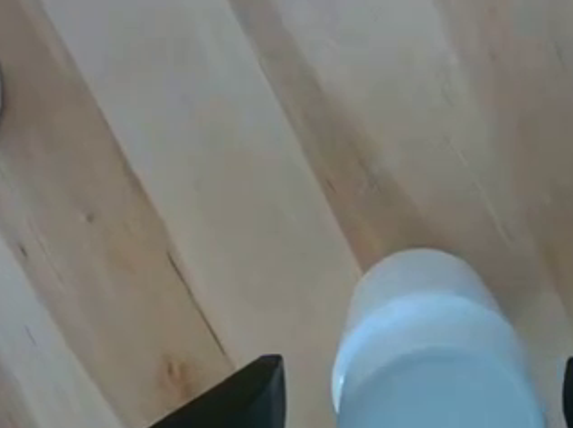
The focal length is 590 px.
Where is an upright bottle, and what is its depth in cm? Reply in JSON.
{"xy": [436, 423], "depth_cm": 9.9}
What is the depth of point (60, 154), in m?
0.159
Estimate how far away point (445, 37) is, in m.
0.151
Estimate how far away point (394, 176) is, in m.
0.160
